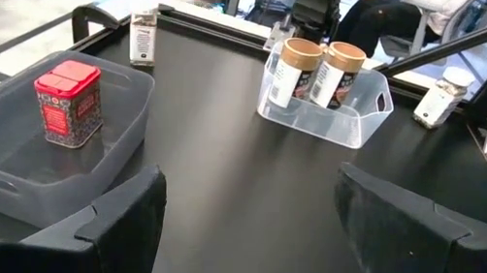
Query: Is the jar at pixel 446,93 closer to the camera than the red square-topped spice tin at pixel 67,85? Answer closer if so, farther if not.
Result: farther
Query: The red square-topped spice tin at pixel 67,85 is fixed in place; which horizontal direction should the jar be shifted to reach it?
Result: left
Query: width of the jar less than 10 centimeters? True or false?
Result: True
